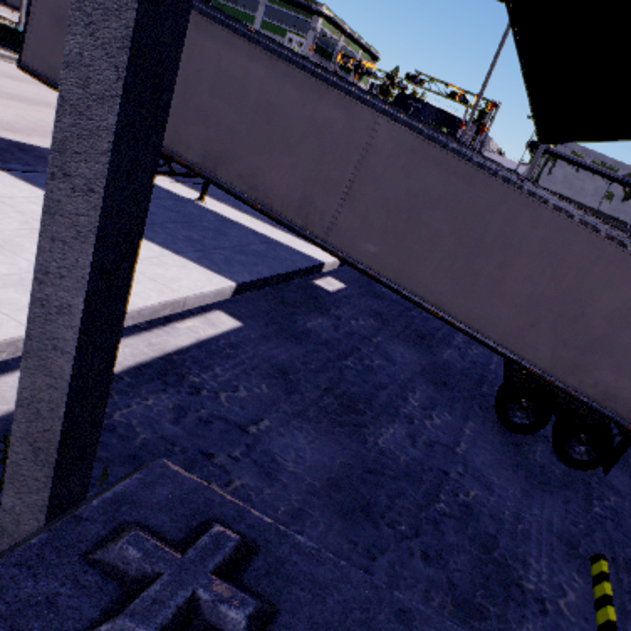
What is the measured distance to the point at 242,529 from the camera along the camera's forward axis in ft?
6.22

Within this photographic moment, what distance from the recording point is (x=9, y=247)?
311 inches

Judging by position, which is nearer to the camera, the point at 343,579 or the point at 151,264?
the point at 343,579

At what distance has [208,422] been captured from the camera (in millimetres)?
6623

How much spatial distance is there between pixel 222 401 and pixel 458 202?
211 inches

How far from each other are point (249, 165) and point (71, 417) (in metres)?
9.08

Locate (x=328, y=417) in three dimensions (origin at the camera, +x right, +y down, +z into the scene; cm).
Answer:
(22, 150, 776)

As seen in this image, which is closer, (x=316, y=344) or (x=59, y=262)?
(x=59, y=262)

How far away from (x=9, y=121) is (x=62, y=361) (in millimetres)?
16483

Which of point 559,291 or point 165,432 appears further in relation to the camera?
point 559,291

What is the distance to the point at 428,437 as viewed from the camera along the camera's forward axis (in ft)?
27.4

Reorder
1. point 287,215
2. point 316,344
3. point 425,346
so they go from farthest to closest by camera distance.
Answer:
point 425,346
point 287,215
point 316,344

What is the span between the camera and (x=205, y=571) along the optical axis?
1.62 m

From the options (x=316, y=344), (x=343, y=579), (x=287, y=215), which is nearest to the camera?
(x=343, y=579)

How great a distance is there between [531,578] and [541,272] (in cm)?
510

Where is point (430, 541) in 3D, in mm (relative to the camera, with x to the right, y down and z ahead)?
(1382, 2701, 6061)

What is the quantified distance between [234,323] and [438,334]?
608 centimetres

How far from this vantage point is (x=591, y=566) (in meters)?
6.75

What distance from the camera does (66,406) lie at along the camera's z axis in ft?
7.89

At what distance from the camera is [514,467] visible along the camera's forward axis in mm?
8547

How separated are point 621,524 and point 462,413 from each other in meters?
3.27

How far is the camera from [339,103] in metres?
9.97

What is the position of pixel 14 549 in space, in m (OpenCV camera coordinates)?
(-0.85, 0.68, 1.60)
